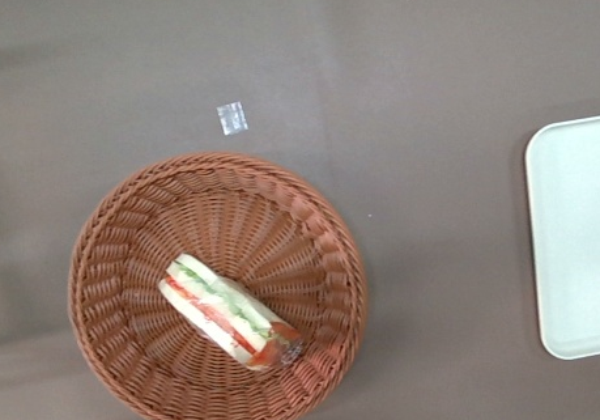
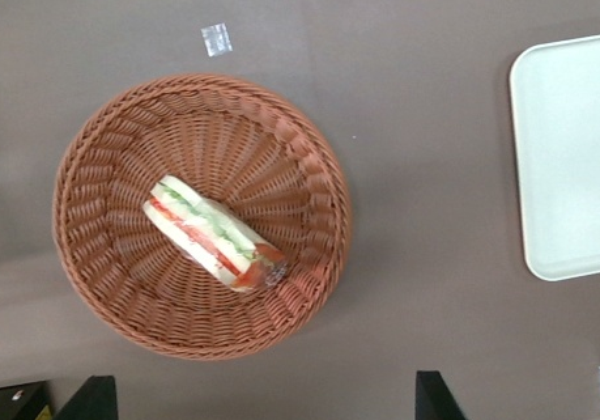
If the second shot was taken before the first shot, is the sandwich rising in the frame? no
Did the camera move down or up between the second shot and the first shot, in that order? up
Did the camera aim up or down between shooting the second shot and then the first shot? up
